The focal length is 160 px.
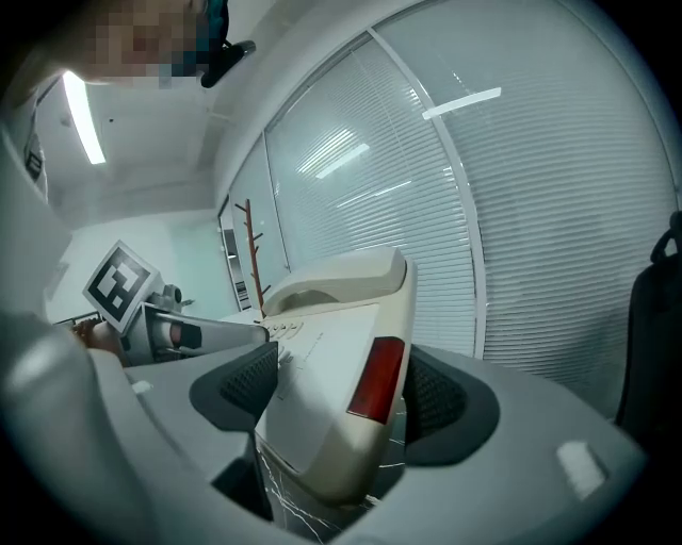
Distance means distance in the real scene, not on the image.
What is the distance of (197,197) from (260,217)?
2120 millimetres

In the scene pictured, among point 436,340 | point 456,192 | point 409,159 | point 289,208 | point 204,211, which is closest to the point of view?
point 456,192

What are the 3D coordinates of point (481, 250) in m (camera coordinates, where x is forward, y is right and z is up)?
(0.406, 0.439, 0.062)

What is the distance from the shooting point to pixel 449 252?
501 millimetres

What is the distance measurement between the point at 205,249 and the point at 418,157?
3.066 metres

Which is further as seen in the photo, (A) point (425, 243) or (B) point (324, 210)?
(B) point (324, 210)

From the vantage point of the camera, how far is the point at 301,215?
92.5cm

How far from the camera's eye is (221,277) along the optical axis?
2.380 metres

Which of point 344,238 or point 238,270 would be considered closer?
point 344,238

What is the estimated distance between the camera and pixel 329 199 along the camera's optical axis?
0.772 m

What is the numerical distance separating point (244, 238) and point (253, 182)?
24.09 inches

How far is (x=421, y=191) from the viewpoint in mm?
511

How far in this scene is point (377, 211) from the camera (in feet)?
2.094

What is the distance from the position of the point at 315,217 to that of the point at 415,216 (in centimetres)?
52.2

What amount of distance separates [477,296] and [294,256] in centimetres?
99.3

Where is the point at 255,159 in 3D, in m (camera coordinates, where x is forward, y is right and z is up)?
(1.145, -0.748, 0.977)

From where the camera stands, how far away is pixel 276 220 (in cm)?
108.0

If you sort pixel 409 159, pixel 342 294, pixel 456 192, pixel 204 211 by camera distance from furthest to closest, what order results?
pixel 204 211
pixel 409 159
pixel 456 192
pixel 342 294

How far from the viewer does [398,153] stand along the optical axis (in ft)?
1.713

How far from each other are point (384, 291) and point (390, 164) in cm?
65.4

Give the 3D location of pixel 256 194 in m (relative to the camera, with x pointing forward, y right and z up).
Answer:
(1.222, -0.729, 0.660)

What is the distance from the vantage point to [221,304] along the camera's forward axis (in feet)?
7.665

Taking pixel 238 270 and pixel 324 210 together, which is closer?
pixel 324 210
